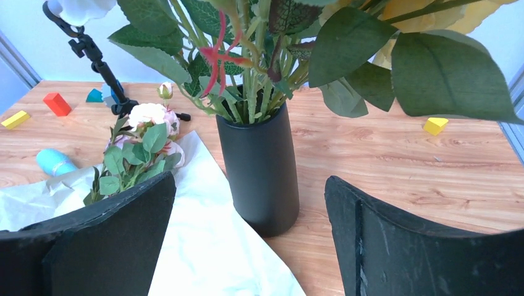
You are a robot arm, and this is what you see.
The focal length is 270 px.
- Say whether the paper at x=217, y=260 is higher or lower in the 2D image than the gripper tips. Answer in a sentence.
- The paper at x=217, y=260 is lower in the 2D image.
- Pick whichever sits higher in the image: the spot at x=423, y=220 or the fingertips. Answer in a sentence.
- In the image, the fingertips appear higher than the spot at x=423, y=220.
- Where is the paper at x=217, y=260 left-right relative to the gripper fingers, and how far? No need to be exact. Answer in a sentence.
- For the fingers to line up with the paper at x=217, y=260, the hand should shift 5 centimetres to the left.
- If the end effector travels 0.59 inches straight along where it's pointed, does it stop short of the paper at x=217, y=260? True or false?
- True.
